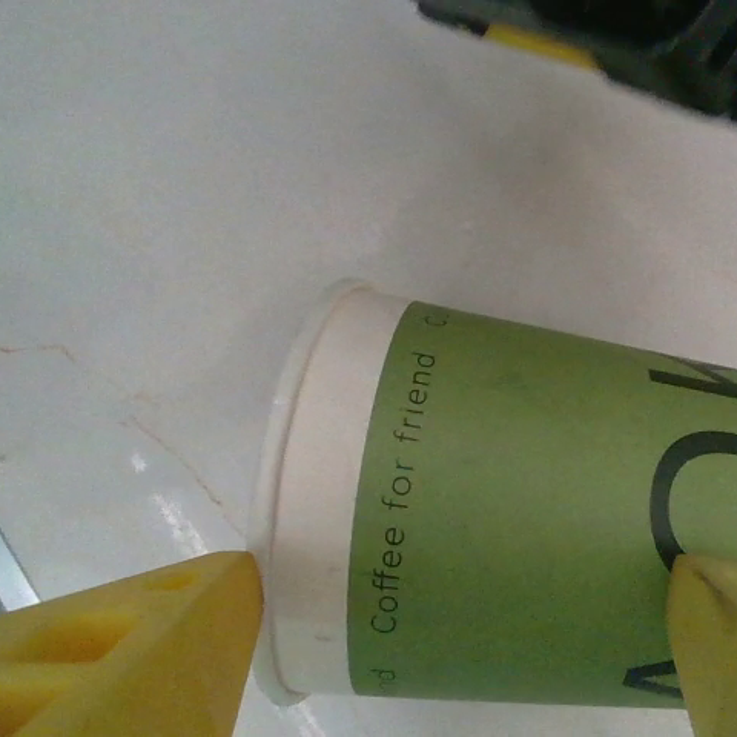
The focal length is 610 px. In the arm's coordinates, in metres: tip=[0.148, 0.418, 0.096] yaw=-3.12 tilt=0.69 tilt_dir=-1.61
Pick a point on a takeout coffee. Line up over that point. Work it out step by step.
Takeout coffee: at (582, 492)
Going straight down, the gripper lands at: (464, 584)
Error right in the image ≈ 0.018 m
Error up in the image ≈ 0.014 m
Image right, in the arm's axes = (cos(yaw), sin(yaw)) = (cos(-3.12), sin(-3.12)) = (-1.000, -0.022)
Image up, in the arm's axes = (-sin(yaw), cos(yaw)) = (0.022, -1.000)
Move = error right * image right + error up * image up = 0.018 * (-1.000, -0.022) + 0.014 * (0.022, -1.000) = (-0.018, -0.014) m
Goal = tip + move = (0.148, 0.418) + (-0.018, -0.014) = (0.130, 0.404) m
Length of the move = sqrt((-0.018)^2 + (-0.014)^2) = 0.023 m
Lined up before the move (within 0.02 m)? 0.023 >= 0.02, so no
